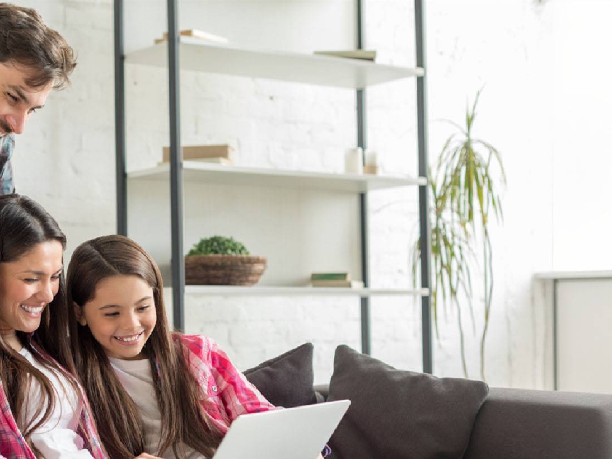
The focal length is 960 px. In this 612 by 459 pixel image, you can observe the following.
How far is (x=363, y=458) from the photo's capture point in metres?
2.12

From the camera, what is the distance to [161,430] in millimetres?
1744

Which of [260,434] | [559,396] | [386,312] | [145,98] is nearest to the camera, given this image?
[260,434]

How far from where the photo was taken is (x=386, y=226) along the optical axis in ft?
12.3

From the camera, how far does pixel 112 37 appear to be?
3.05 m

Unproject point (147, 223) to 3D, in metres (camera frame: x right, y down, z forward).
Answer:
(-0.50, -0.02, 2.98)

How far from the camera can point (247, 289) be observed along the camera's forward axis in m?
2.90

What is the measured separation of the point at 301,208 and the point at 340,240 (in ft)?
0.69

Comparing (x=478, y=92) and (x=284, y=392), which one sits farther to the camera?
(x=478, y=92)

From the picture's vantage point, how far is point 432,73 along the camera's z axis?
12.9ft

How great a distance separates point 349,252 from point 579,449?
5.40 feet

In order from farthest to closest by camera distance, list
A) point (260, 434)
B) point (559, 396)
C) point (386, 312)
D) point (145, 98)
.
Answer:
point (386, 312), point (145, 98), point (559, 396), point (260, 434)

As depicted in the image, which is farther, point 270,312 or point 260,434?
point 270,312

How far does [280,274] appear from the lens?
3.37m

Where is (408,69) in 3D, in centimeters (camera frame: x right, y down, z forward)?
(34, -53, 322)

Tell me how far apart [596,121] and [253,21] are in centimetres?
165

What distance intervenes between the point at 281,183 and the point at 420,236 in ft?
1.65

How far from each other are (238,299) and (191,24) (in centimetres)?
95

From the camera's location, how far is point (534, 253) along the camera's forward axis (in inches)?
164

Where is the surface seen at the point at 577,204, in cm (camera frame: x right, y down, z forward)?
(115, -11, 421)

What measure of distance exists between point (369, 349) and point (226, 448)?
2.07 metres

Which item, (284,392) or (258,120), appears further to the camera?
(258,120)

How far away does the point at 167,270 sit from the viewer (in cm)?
302
